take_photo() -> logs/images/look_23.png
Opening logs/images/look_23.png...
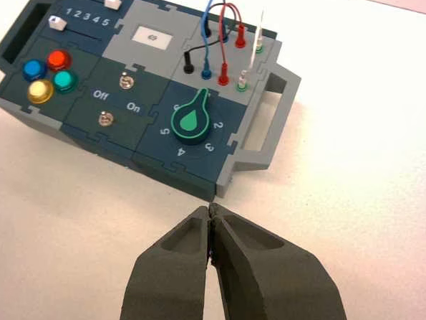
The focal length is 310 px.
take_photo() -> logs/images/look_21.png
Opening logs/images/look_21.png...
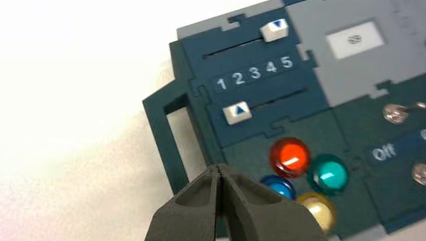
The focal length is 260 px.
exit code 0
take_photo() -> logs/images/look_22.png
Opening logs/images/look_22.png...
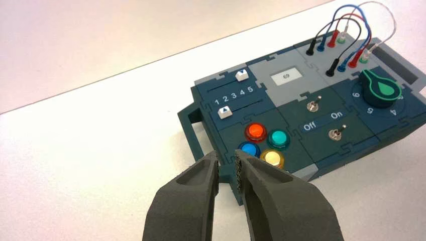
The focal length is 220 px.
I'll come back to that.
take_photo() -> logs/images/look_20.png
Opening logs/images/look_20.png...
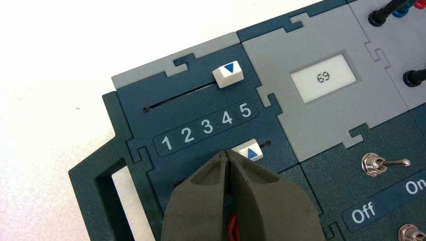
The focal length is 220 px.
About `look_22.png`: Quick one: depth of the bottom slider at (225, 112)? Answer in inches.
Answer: 12.9 inches
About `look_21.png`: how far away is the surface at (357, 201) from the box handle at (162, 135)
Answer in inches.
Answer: 6.4 inches
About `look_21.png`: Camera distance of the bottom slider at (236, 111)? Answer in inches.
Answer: 7.9 inches
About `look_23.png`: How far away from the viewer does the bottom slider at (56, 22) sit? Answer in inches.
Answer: 15.2 inches
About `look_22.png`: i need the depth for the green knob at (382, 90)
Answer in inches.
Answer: 12.4 inches
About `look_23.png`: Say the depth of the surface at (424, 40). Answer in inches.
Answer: 19.1 inches
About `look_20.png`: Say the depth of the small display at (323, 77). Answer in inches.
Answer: 6.6 inches
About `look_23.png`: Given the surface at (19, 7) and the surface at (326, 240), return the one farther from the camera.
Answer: The surface at (19, 7)
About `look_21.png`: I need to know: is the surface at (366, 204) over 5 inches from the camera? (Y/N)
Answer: Y
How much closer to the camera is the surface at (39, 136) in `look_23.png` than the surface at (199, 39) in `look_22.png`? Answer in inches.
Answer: 3.7 inches
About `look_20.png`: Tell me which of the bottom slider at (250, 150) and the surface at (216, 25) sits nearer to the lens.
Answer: The bottom slider at (250, 150)
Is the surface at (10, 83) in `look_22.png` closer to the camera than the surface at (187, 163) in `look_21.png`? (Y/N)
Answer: N
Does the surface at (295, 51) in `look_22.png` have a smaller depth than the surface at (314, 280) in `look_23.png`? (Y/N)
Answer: N
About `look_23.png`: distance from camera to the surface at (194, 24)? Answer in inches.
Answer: 15.6 inches
